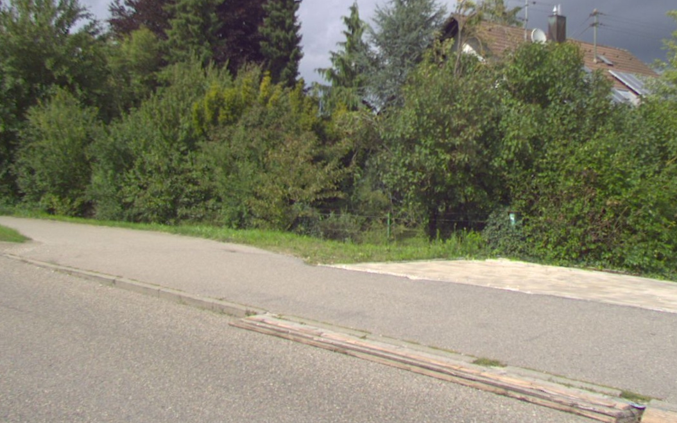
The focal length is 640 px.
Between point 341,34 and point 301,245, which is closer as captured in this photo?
point 301,245

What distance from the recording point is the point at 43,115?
23.9 metres

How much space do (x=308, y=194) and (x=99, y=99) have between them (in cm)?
1537

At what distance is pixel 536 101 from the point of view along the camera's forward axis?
1258 centimetres

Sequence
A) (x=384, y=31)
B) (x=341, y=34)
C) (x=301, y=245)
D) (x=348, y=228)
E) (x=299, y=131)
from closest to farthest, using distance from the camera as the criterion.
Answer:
(x=301, y=245), (x=348, y=228), (x=299, y=131), (x=384, y=31), (x=341, y=34)

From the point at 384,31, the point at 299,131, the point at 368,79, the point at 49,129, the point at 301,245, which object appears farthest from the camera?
the point at 368,79

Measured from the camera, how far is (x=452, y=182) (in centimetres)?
1216

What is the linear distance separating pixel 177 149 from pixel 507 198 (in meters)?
11.2

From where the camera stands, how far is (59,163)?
22649 millimetres

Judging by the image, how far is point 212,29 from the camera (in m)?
26.7

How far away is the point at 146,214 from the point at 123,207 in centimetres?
248

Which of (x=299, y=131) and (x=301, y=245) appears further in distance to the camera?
(x=299, y=131)

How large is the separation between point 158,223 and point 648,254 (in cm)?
1169

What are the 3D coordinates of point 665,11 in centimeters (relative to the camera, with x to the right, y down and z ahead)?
(864, -514, 1631)

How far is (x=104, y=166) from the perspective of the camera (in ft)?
69.9

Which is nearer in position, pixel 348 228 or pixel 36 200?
pixel 348 228

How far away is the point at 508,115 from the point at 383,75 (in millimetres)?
12345

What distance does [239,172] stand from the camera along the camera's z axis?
57.6 ft

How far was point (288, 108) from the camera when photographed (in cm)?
2193

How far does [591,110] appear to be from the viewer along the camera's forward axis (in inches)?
476

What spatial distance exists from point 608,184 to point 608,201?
11.9 inches

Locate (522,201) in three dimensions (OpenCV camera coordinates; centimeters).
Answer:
(335, -18, 1161)

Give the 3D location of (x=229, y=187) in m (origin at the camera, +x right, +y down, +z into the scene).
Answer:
(-3.05, -0.67, 18.10)
